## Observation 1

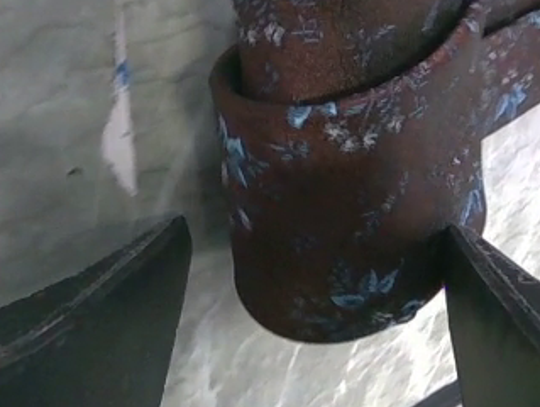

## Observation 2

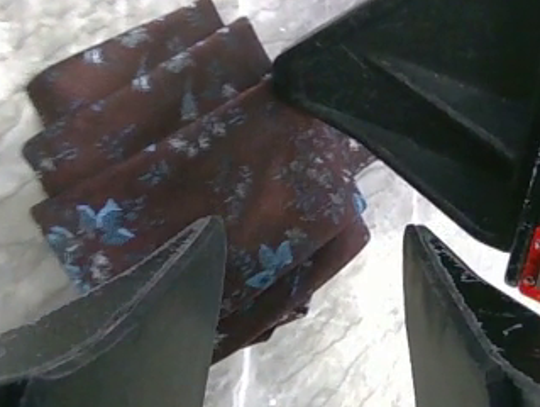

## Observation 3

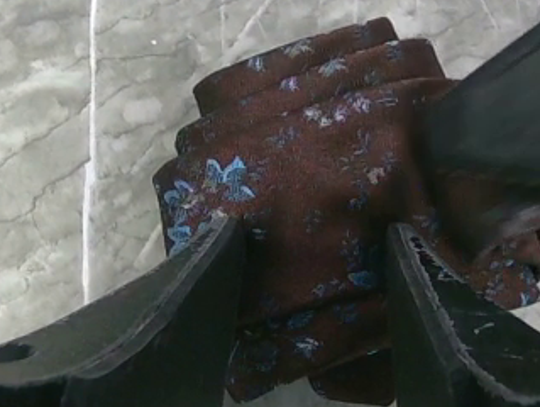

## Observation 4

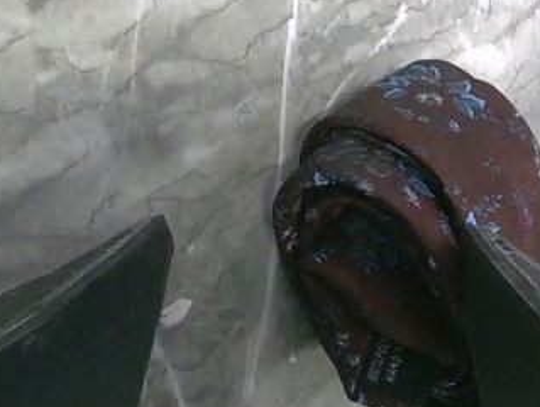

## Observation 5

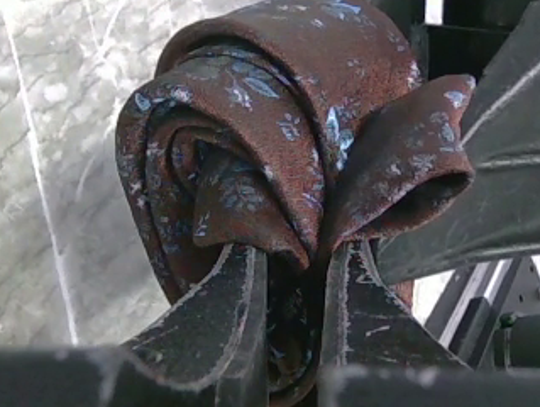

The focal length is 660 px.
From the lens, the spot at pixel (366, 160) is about 13.0 cm away.
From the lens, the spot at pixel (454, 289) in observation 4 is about 14.2 cm away.
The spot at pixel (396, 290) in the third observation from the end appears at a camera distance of 12.3 cm.
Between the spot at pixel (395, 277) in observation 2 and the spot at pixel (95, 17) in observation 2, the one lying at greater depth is the spot at pixel (395, 277) in observation 2.
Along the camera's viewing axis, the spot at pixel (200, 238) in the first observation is 16.2 cm out.
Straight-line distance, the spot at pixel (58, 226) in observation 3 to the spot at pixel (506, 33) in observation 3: 15.5 cm.
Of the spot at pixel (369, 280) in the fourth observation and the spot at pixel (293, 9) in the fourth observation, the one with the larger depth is the spot at pixel (293, 9) in the fourth observation.
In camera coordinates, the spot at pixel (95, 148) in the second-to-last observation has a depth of 15.2 cm.
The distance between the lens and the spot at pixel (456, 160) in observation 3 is 13.1 cm.
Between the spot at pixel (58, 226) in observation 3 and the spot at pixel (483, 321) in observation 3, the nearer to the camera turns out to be the spot at pixel (483, 321) in observation 3.
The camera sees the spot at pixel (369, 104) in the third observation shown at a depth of 14.7 cm.
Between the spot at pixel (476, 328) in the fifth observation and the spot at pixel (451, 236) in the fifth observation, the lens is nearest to the spot at pixel (451, 236) in the fifth observation.
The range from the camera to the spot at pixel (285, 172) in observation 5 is 12.2 cm.
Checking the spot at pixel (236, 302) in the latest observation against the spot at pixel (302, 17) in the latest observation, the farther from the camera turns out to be the spot at pixel (302, 17) in the latest observation.
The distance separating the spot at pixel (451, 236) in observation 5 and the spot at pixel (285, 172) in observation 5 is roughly 5.2 cm.
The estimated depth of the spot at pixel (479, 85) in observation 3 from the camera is 12.7 cm.
